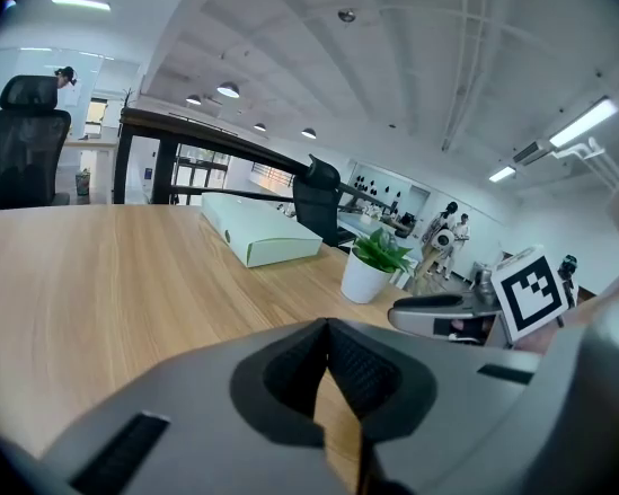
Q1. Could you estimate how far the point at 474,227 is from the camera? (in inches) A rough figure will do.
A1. It's about 135 in away.

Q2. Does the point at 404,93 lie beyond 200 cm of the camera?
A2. yes

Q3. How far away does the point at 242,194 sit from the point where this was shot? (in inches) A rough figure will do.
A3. Around 31 in.

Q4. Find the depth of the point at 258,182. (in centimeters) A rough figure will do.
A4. It's about 688 cm away.

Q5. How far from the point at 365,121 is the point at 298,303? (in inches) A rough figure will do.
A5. Straight line: 251 in.

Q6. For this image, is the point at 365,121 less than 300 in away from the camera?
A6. yes

